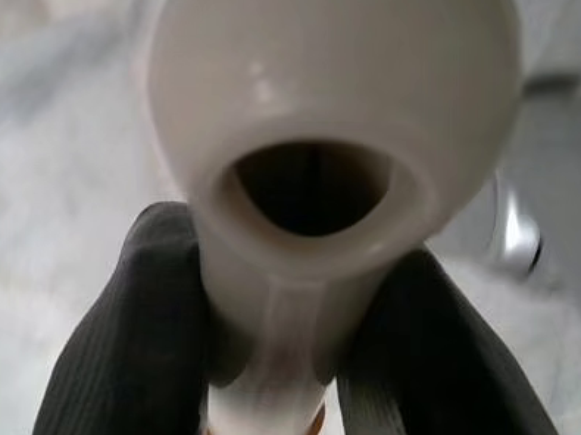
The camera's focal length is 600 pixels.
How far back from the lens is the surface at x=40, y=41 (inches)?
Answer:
24.7 inches
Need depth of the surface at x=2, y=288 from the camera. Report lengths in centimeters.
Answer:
67.9 centimeters
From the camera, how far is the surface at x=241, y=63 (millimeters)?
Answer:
72 millimeters
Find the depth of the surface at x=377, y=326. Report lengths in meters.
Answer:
0.071 meters
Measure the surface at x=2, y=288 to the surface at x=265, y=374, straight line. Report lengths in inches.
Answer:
27.1 inches
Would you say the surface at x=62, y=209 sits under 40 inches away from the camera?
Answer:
yes
